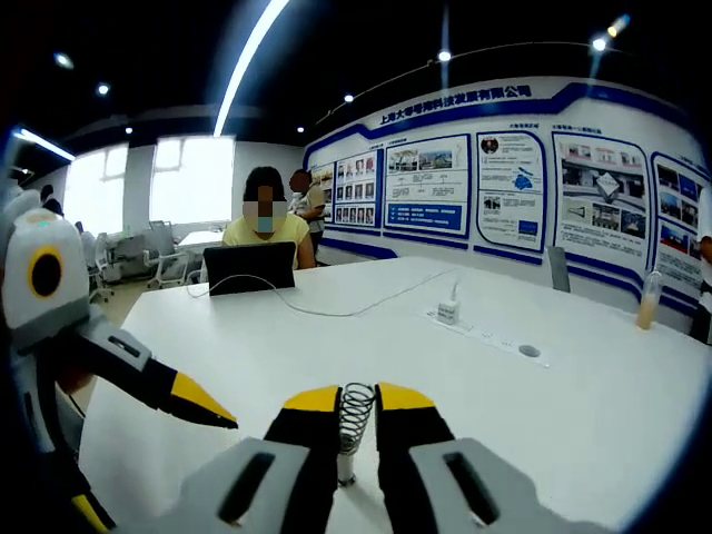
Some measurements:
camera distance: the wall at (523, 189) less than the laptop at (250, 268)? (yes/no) no
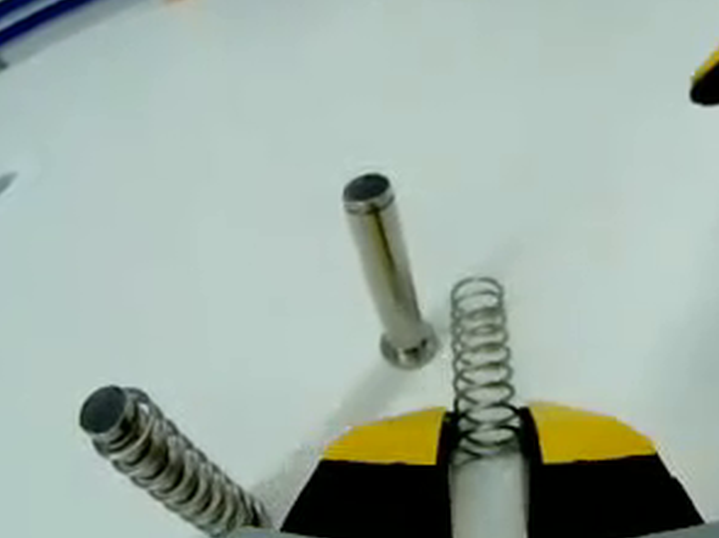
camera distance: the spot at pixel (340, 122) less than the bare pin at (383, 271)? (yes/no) no
